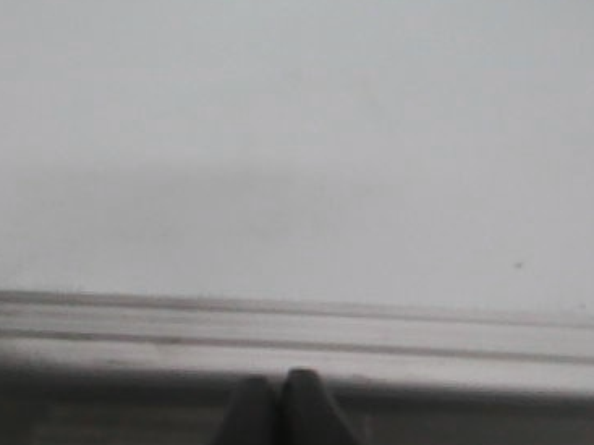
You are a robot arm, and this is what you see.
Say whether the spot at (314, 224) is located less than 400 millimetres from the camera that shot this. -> Yes
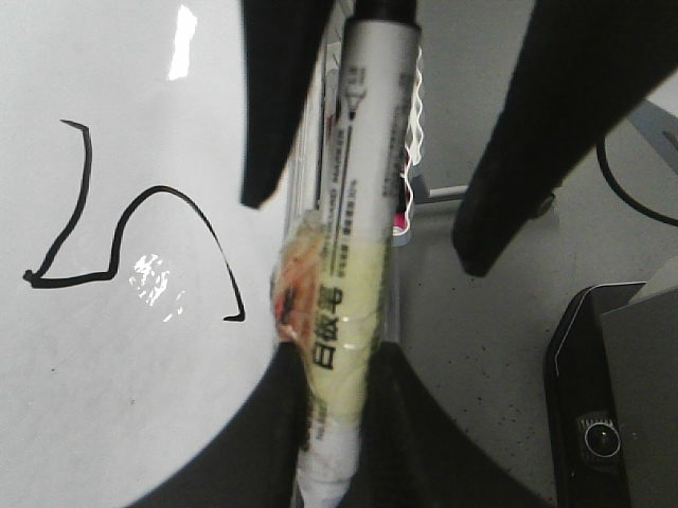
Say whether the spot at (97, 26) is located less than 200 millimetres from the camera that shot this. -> No
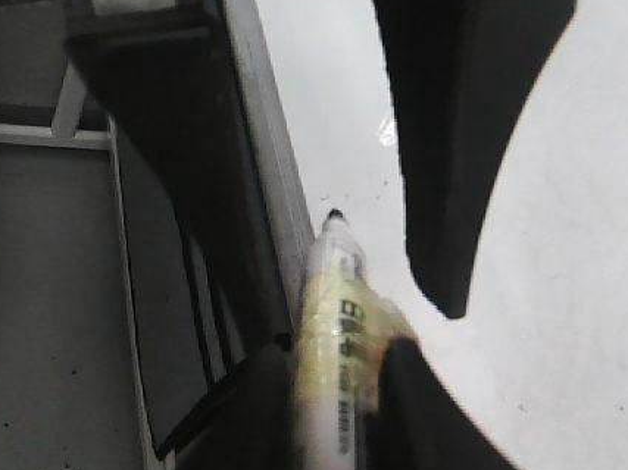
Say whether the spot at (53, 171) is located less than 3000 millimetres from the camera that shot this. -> Yes
